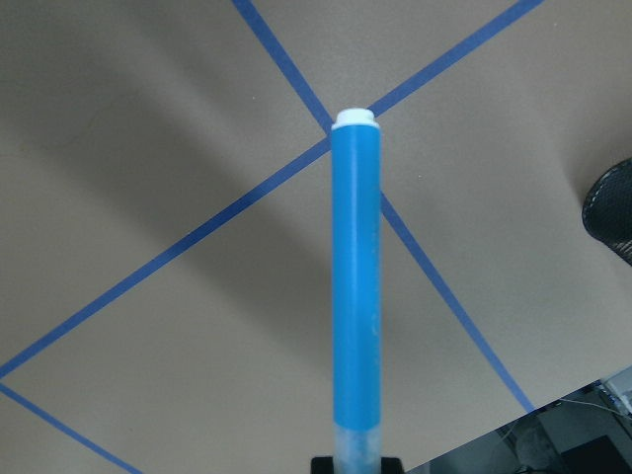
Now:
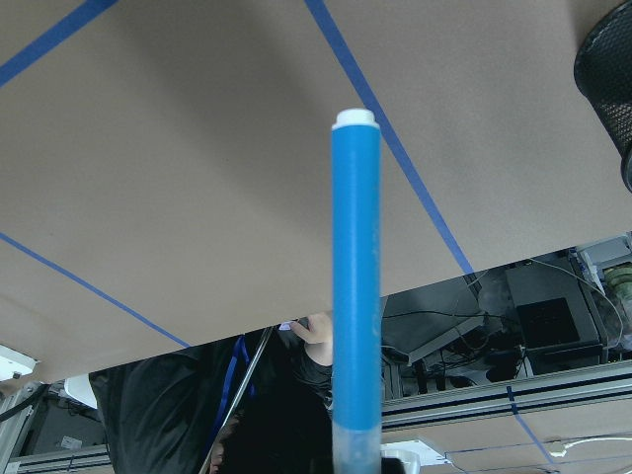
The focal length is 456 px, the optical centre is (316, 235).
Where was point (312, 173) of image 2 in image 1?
hidden
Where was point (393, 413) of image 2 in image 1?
out of view
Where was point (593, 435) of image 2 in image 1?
out of view
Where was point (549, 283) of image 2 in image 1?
[586, 422]
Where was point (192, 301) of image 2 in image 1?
out of view
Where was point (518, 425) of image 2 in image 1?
out of view
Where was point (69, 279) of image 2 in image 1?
out of view
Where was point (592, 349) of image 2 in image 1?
out of view
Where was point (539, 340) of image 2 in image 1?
out of view
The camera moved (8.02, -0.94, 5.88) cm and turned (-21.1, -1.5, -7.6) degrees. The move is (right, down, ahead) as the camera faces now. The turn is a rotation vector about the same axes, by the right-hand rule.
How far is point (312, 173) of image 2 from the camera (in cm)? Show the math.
Same point in image 1: hidden, so can't triangulate
Depth ≈ 39.6 cm
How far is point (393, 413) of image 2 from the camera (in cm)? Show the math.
Same point in image 1: out of view, so can't triangulate
Depth ≈ 109.3 cm
